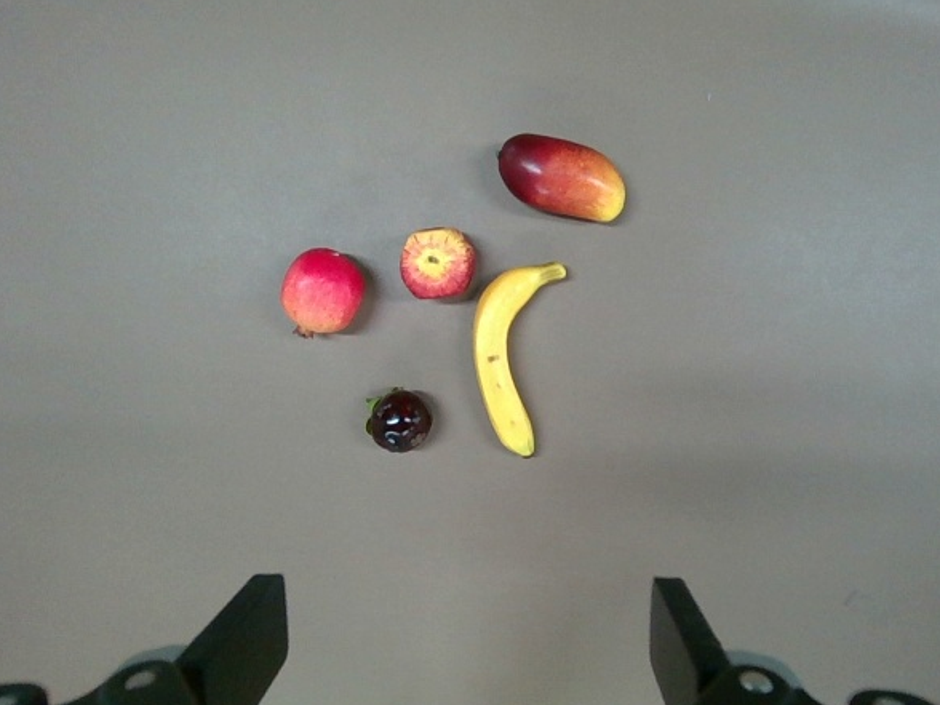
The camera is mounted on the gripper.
Operator: To put a marker next to the banana on the side farthest from the plain red round fruit at (322, 288), should it go on the right or left of the banana in the photo?
A) right
B) left
Robot: A
Operator: In top-left-origin pixel coordinates, would checking whether the y of the small dark round fruit at (400, 416) is below the y of the banana numerically return true?
A) yes
B) no
Robot: B
Operator: If sunlight bounced off a mirror at the plain red round fruit at (322, 288) and landed on the banana, which way in the frame would the reflected light travel, right or left?
A) left
B) right
Robot: B
